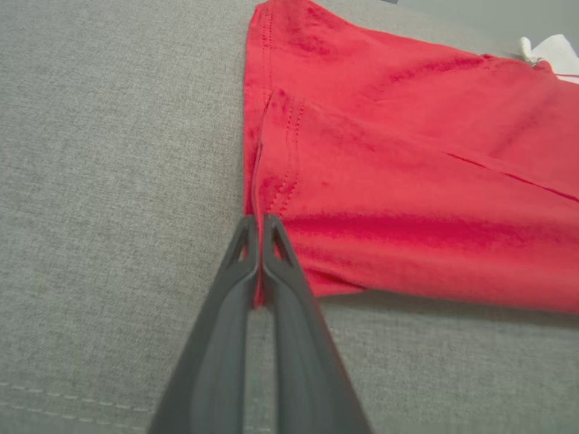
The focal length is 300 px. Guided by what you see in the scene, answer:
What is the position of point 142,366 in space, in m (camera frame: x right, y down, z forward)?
(-0.053, 0.055, 0.102)

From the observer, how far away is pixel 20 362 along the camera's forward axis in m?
0.09

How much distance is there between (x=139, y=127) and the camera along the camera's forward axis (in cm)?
14.1

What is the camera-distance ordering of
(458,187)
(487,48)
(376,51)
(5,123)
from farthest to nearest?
1. (487,48)
2. (376,51)
3. (458,187)
4. (5,123)

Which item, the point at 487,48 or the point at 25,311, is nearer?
the point at 25,311

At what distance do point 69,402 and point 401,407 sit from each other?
124mm

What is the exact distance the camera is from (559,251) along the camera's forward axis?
0.17 m

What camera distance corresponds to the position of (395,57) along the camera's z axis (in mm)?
226

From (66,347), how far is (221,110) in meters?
0.13

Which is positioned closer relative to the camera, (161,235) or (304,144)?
(161,235)

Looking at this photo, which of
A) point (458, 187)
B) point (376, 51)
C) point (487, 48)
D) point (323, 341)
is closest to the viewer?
point (323, 341)

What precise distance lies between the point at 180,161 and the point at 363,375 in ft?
0.40

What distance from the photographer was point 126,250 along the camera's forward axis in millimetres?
114

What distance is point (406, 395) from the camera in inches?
4.85

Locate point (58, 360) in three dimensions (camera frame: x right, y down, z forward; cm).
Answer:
(-8.2, 5.2, 9.5)

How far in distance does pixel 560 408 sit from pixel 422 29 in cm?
31.6

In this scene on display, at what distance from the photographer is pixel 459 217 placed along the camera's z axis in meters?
0.16

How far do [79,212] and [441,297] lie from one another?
16.4 cm

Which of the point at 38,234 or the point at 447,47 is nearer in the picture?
the point at 38,234

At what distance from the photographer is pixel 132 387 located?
0.10m

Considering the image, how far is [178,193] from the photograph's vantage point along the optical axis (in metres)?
0.13

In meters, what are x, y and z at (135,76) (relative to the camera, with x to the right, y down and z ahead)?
(-0.090, -0.083, 0.158)

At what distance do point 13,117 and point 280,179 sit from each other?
138 millimetres
